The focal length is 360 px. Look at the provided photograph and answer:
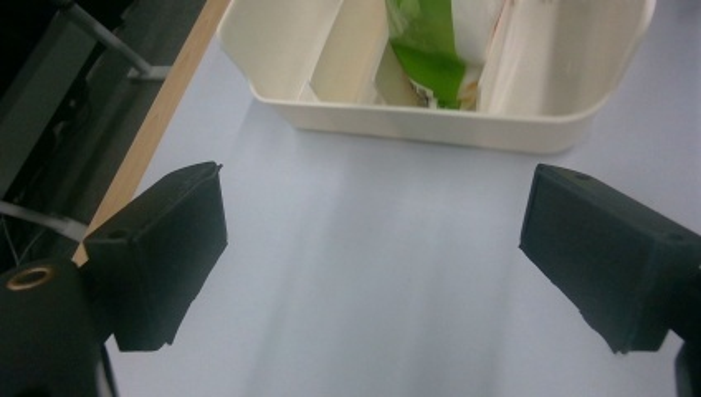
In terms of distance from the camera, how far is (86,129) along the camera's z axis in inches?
65.82

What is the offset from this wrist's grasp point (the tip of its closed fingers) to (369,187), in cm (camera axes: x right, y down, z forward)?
(0.9, -0.3, 15.1)

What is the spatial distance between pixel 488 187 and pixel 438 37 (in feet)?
0.319

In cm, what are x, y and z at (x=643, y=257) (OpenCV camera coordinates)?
(5.4, 1.1, 6.5)

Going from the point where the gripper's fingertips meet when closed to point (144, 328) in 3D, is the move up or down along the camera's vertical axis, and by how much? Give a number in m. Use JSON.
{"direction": "down", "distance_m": 0.030}

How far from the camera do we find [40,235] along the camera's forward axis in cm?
147.6

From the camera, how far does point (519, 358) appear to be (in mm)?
187

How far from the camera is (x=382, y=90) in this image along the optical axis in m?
0.217

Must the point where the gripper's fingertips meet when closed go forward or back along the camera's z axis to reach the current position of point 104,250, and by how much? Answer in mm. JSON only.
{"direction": "back", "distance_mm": 44}

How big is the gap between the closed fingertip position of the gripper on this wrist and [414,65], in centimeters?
13.2

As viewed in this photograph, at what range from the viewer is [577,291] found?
0.081 m

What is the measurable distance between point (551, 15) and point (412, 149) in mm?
135

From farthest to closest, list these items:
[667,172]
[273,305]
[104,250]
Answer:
1. [273,305]
2. [667,172]
3. [104,250]

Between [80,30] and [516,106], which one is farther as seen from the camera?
[80,30]

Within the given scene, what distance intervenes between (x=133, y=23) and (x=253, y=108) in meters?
2.112

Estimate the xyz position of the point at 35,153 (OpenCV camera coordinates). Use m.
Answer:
(-1.403, -0.204, 1.584)

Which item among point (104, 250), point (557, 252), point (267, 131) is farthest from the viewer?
point (267, 131)

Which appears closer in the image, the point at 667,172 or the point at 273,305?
the point at 667,172

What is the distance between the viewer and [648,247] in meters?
0.064

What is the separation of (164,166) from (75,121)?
6.001 feet

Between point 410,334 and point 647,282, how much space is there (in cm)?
16.0

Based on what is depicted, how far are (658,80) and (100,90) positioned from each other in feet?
7.134

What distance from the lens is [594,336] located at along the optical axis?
0.586 ft

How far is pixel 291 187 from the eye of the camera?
11.13 inches

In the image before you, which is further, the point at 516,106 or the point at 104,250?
the point at 516,106

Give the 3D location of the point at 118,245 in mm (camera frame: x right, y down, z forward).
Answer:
(-41, 8, 63)

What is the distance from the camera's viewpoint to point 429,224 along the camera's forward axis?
23.3 cm
